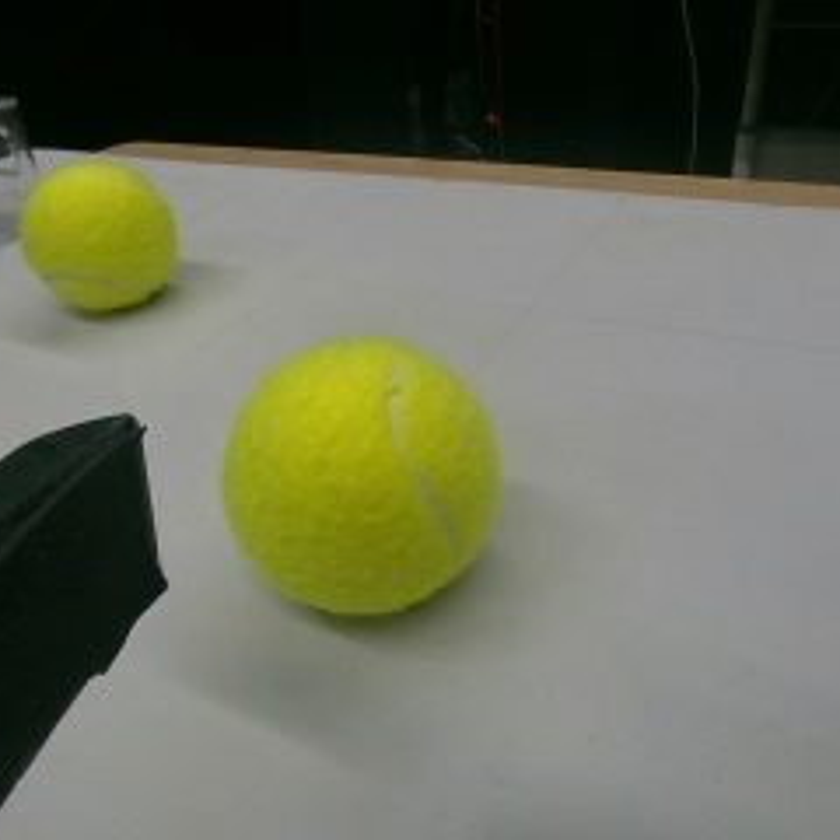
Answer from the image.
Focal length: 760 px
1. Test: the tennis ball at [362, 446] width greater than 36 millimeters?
Yes
